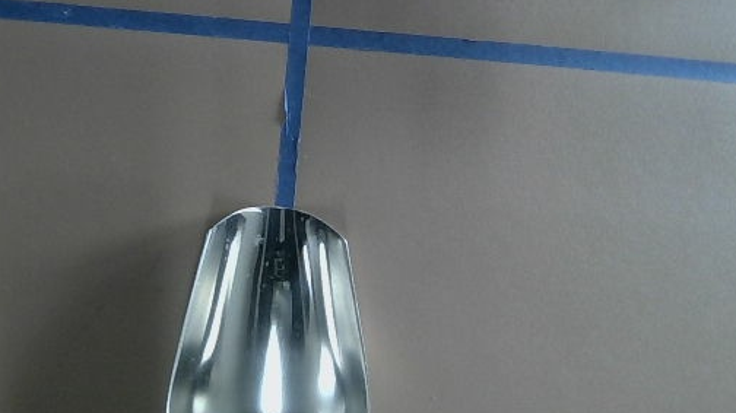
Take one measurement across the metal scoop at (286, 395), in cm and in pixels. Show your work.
Physical size ≈ 9.7 cm
Endpoints: (168, 395), (365, 395)
Apparent size = 365 - 168 = 197 px
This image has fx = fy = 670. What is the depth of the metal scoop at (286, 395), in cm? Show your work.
Depth = focal length · physical size / apparent size = 670 · 9.7 / 197 = 33.0 cm
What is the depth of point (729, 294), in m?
0.36
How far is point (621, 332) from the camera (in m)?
0.36
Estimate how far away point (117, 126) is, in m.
0.35
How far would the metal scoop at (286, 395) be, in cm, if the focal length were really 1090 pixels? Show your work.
Depth = focal length · physical size / apparent size = 1090 · 9.7 / 197 = 53.7 cm
